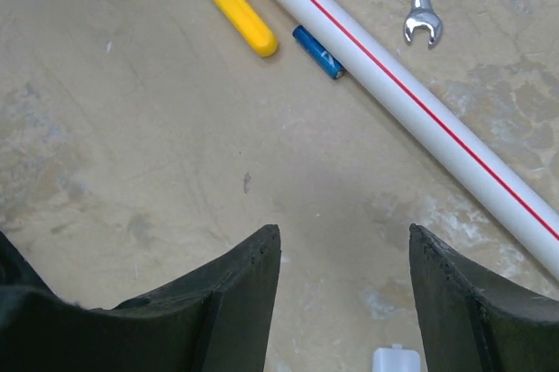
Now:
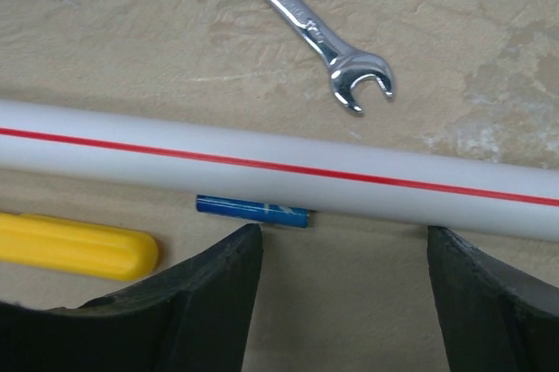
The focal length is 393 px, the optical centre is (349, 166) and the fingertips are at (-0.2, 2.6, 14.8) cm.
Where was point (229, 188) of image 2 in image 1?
[316, 29]
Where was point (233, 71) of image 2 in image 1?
out of view
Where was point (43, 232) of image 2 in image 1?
[238, 0]
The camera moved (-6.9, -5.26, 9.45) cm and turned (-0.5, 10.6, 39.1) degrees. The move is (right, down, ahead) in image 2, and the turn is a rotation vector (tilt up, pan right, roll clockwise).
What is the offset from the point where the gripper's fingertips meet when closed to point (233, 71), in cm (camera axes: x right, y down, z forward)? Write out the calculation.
Same point in image 1: out of view, so can't triangulate
Depth by eye ~ 16.0 cm
Right of the camera = (x - centre x) * depth / focal length = (233 - 349) * 16.0 / 393 = -4.7 cm
Down from the camera = (y - centre y) * depth / focal length = (71 - 166) * 16.0 / 393 = -3.9 cm
From the fingertips = (right, down, depth) - fingertips = (-4.7, -3.9, 16.0) - (-0.2, 2.6, 14.8) = (-4.5, -6.5, 1.2) cm
Would the fingertips close on that exact spot? no
